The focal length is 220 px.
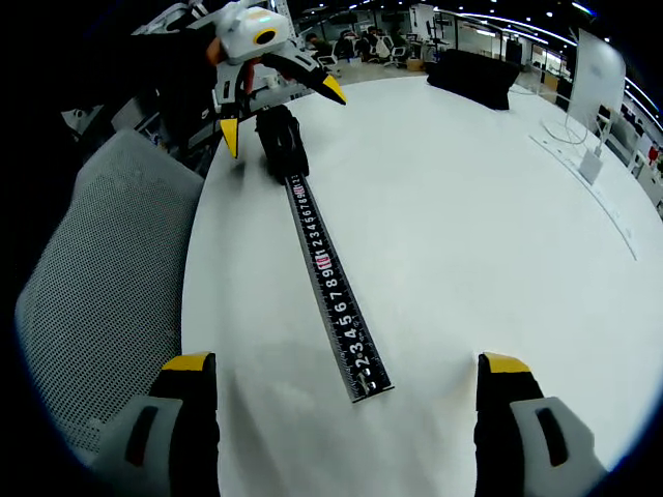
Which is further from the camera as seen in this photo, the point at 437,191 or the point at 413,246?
the point at 437,191

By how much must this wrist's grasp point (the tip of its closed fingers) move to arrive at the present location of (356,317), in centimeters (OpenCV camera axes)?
(0.6, -2.2, 1.2)

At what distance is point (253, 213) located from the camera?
234mm

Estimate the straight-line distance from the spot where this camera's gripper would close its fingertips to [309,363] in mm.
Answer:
30

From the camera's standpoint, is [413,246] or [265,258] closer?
[413,246]

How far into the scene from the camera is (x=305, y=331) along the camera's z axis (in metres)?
0.150

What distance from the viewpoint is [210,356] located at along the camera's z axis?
87mm

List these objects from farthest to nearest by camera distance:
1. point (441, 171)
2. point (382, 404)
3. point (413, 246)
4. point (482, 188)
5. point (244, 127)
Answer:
point (244, 127) > point (441, 171) > point (482, 188) > point (413, 246) > point (382, 404)

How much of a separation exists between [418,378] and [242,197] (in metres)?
0.271

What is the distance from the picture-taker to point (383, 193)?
0.691 feet

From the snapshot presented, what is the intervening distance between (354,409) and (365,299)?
0.078m

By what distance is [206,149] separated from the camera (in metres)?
1.255

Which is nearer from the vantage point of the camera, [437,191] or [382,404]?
[382,404]

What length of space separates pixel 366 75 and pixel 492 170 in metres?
4.068

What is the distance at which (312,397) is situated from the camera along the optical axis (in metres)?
0.123

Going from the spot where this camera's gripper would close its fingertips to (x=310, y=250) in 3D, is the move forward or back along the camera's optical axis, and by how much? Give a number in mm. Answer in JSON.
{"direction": "forward", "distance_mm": 51}

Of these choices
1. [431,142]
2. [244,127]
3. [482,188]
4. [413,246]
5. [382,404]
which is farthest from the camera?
[244,127]

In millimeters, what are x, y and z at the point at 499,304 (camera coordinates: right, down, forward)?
(118, 37, 129)

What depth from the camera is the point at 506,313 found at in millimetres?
125

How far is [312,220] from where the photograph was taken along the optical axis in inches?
7.72

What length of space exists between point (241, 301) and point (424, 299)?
5.79 inches

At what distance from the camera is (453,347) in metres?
0.123

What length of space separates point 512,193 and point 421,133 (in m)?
0.157

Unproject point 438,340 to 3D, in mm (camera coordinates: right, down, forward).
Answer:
(65, 57, 128)

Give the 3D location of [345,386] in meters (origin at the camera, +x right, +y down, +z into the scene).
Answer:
(0.003, 0.085, 0.124)

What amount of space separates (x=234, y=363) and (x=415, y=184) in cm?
23.5

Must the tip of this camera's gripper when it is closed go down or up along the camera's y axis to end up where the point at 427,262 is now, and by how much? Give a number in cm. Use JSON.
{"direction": "up", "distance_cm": 5.6}
